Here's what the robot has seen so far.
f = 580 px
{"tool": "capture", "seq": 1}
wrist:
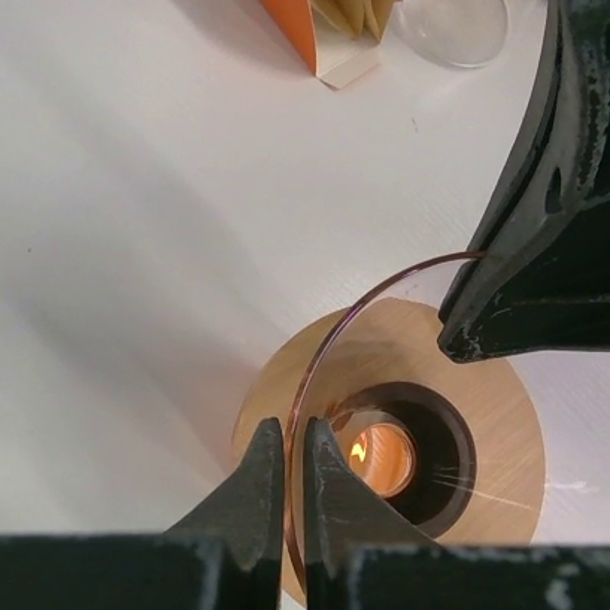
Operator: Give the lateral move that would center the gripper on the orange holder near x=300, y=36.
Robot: 0.2 cm to the left.
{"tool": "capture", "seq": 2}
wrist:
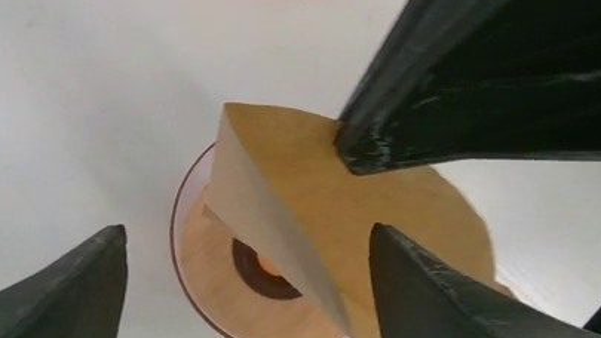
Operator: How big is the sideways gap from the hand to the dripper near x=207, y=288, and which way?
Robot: 2.7 cm to the left.
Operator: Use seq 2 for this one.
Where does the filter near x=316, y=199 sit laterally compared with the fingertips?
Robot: 1.6 cm to the right.
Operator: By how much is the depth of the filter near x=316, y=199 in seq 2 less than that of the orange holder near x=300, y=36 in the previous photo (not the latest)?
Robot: 22.7 cm.
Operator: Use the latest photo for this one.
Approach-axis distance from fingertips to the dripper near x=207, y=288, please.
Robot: Approx. 7.2 cm.
